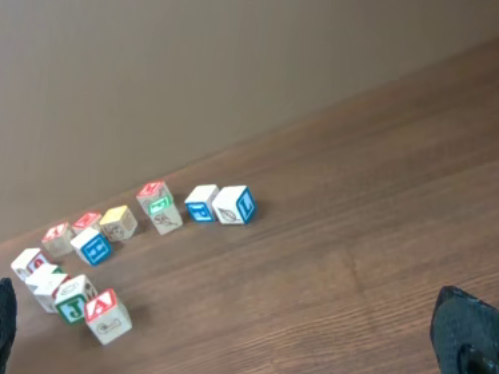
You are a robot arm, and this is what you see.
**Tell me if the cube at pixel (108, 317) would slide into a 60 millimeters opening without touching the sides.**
yes

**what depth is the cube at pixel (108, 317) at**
Roughly 0.373 meters from the viewpoint.

